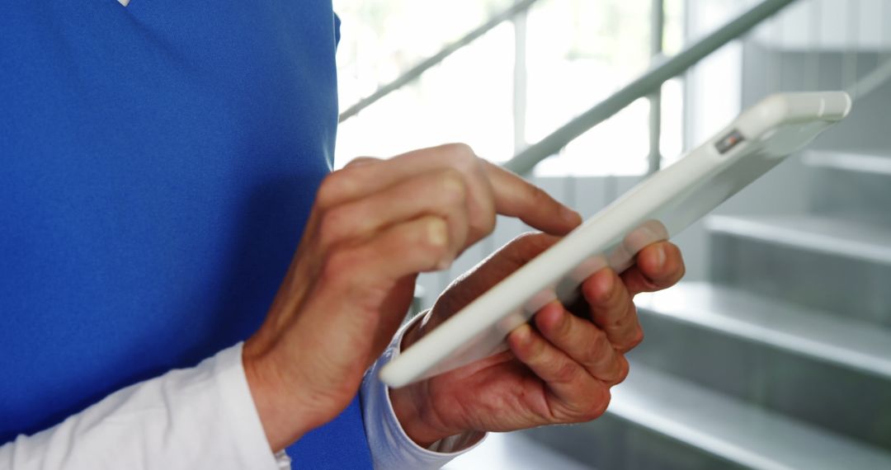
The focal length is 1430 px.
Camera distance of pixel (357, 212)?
~59.8 centimetres

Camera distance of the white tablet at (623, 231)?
~61.5 centimetres

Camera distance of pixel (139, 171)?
~70.6 centimetres

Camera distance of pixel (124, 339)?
~70.9 centimetres

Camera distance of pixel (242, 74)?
~77.5 centimetres

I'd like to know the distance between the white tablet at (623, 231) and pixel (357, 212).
~11.4 centimetres

